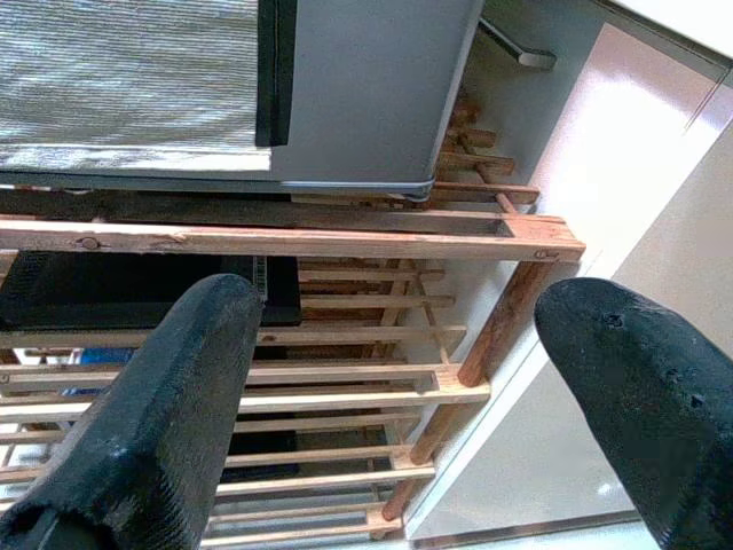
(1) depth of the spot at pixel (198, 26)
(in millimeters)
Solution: I'd estimate 202 millimeters.
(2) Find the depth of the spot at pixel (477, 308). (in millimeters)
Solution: The spot at pixel (477, 308) sits about 471 millimeters away.
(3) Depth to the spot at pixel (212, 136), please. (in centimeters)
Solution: 23.7 centimeters, roughly.
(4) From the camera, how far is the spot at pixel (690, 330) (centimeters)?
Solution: Roughly 7.1 centimeters from the viewpoint.
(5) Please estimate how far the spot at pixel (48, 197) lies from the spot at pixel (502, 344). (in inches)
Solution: Somewhere around 14.2 inches.
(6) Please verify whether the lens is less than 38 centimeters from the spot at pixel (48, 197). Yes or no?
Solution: Yes.
